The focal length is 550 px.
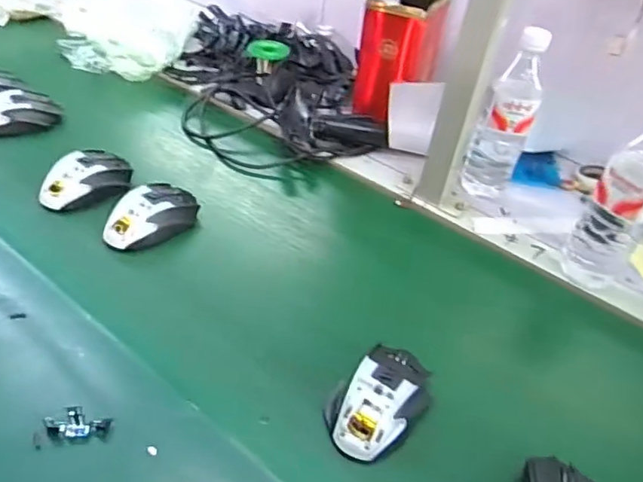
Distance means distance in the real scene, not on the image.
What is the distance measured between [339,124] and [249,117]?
0.14 m

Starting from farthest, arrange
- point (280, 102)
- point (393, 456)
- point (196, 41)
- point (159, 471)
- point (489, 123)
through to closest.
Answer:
point (196, 41) → point (280, 102) → point (489, 123) → point (393, 456) → point (159, 471)

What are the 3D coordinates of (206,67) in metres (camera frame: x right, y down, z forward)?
(-0.208, -0.314, 0.983)

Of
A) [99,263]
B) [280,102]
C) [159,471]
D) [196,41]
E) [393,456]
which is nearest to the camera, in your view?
[159,471]

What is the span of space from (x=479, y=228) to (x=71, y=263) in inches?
19.61

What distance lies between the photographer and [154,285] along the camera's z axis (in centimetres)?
62.0

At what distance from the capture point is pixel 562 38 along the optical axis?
82.3 centimetres

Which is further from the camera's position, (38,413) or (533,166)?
(533,166)

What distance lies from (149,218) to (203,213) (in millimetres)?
77

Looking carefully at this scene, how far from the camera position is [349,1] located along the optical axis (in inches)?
39.11

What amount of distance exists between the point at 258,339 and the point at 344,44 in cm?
64.9

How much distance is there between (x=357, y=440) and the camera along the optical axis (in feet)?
1.54

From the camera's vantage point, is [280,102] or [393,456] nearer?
[393,456]

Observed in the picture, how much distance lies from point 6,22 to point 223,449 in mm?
988

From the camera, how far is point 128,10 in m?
1.01

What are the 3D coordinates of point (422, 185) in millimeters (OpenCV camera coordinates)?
(136, -75, 740)

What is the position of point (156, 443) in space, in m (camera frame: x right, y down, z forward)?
(-0.136, 0.167, 0.454)

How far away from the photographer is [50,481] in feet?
1.37

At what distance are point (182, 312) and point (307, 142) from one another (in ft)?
1.00

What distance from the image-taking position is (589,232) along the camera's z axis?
25.00 inches

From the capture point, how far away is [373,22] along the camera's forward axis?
79.0 cm

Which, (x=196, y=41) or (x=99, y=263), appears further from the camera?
(x=196, y=41)

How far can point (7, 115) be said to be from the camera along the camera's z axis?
76.1cm
